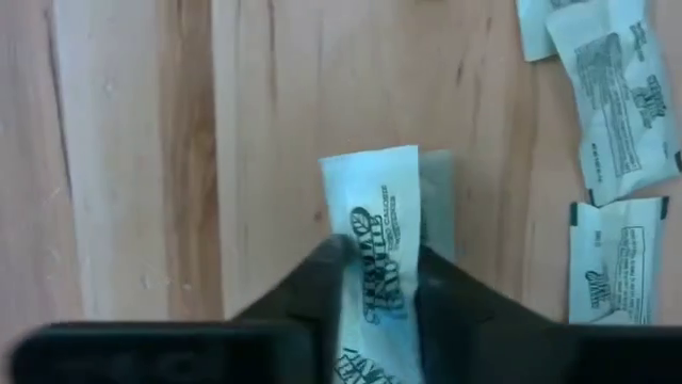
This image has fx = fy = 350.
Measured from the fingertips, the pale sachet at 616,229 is 7.4 centimeters away.
